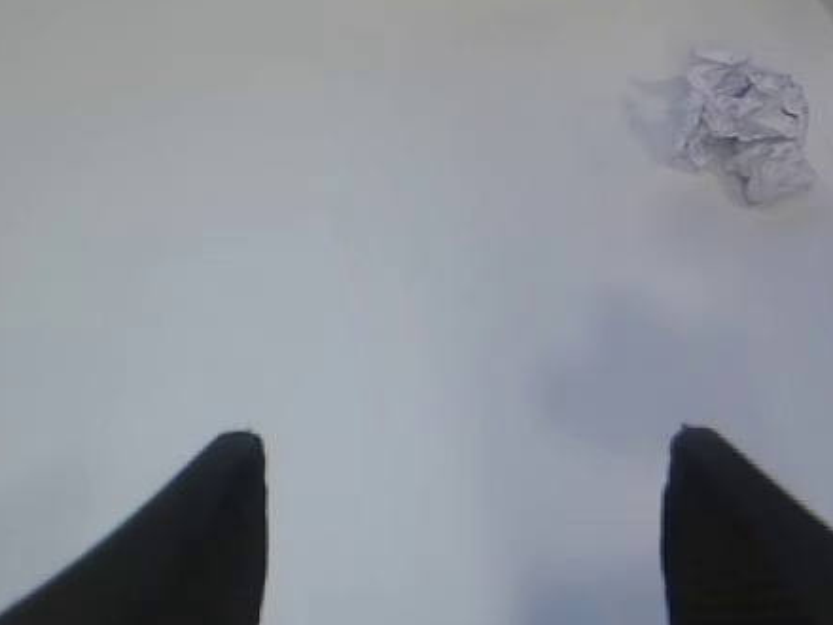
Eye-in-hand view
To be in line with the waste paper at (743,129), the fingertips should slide one hundred thirty-eight millimetres right.
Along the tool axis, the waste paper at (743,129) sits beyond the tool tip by three hundred forty millimetres.
